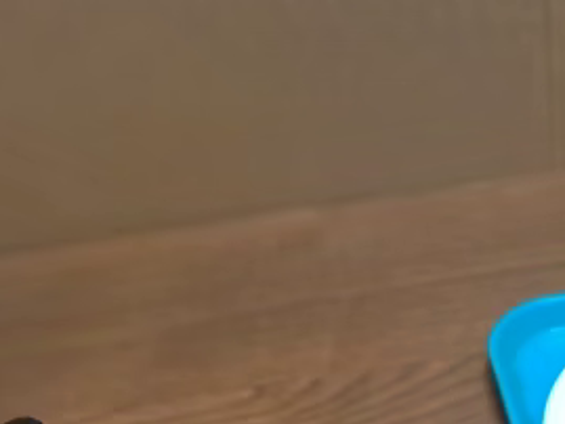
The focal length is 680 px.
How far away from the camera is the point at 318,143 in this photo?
0.617m

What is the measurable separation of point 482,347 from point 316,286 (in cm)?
14.6

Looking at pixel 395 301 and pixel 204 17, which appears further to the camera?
pixel 204 17

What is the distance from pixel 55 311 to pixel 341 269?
22.5 cm

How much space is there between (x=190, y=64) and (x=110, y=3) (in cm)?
7.8

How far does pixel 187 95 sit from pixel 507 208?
291 millimetres

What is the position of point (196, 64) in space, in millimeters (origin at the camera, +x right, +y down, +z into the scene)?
(-70, -126, 599)

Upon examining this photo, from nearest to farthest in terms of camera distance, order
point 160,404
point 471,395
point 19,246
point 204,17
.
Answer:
point 471,395 → point 160,404 → point 204,17 → point 19,246

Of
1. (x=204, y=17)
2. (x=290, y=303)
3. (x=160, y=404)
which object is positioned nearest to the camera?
(x=160, y=404)

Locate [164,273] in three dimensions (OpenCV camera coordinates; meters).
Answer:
(-0.093, 0.051, 0.580)

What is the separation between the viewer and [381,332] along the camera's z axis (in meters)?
0.438

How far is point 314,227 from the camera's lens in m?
0.598

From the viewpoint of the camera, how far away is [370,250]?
0.541 meters

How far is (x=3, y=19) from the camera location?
0.601 meters

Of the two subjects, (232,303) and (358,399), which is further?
(232,303)

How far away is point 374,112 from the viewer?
0.600m

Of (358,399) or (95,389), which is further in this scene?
(95,389)

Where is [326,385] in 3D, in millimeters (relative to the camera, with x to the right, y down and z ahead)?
(27, 102, 402)

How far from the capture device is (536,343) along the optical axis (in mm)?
386

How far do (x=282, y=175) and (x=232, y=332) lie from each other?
0.196m

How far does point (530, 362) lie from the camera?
373 mm

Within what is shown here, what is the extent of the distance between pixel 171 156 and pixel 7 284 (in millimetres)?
177

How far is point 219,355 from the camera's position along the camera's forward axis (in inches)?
17.91
